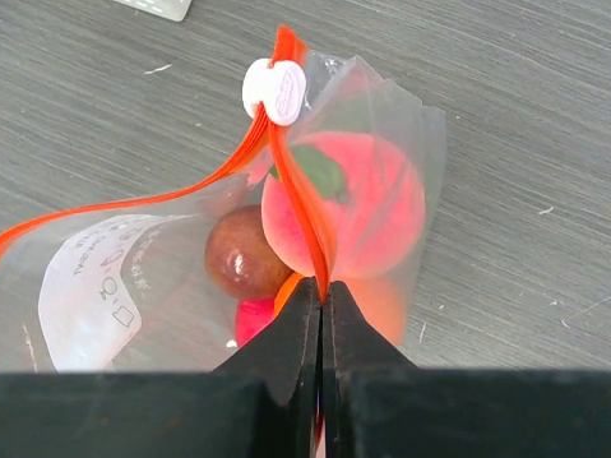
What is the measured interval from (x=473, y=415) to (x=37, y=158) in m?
0.485

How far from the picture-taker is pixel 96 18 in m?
0.446

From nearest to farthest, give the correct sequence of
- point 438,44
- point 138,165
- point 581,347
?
point 581,347 → point 438,44 → point 138,165

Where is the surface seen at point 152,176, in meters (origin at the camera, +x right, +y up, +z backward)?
(-0.129, 0.044, -0.430)

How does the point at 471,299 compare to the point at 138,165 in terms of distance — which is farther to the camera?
the point at 138,165

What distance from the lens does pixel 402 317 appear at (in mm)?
392

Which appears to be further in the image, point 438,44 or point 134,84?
point 134,84

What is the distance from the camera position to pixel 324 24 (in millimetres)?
418

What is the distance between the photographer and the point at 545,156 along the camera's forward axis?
15.30 inches

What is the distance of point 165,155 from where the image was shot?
430mm

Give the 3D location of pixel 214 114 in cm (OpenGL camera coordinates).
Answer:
(-7.6, 9.7, -42.6)

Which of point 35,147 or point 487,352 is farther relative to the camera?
point 35,147

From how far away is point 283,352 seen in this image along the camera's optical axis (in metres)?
0.090

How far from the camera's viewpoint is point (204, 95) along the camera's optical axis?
0.428 metres

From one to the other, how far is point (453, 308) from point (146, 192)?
0.271 metres

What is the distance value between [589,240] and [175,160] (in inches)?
13.49

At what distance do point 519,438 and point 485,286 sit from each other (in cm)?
38.2

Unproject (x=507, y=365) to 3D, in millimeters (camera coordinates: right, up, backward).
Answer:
(158, -107, -383)

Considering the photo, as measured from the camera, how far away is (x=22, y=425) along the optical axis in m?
0.033

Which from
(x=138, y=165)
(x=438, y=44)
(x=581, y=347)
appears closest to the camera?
(x=581, y=347)

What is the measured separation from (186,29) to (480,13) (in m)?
0.247

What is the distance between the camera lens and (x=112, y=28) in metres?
0.443

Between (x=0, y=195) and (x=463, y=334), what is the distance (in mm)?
411
